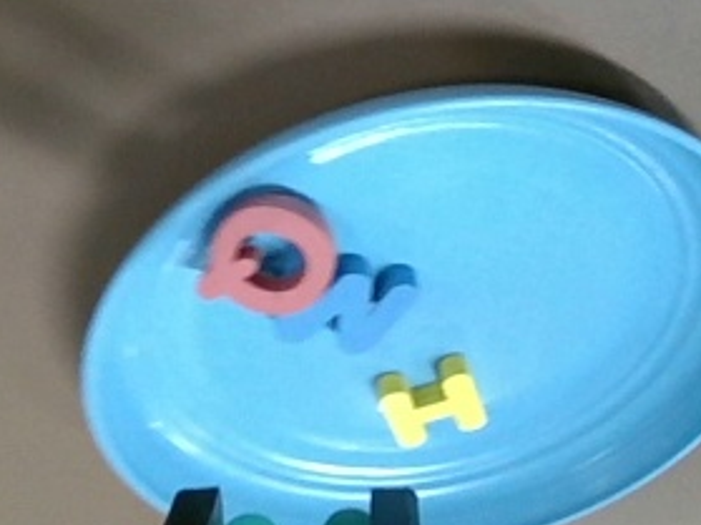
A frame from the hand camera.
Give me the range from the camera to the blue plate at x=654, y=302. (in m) around 0.297 m
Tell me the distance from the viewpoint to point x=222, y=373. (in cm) around 29.2 cm
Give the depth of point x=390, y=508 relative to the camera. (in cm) around 15.0 cm
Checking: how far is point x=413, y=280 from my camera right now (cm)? around 27.1 cm
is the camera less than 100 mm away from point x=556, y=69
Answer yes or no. no
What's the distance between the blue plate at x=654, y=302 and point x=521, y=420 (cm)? around 6.3 cm
